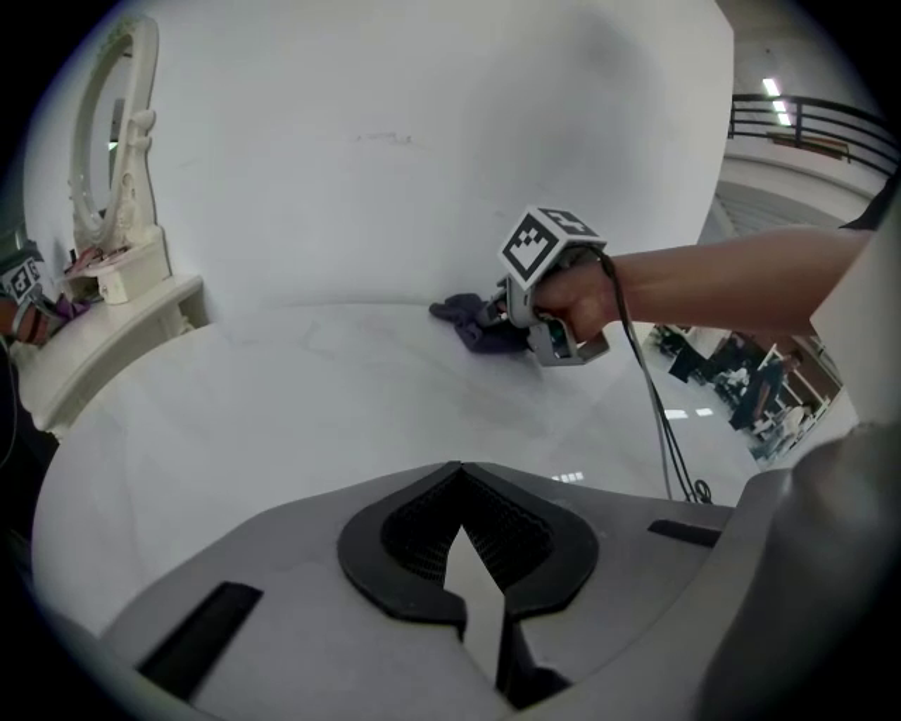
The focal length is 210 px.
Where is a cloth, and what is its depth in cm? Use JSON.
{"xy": [461, 309], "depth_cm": 32.8}
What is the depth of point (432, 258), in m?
0.358
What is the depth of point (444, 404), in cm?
20.7
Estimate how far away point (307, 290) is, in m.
0.360
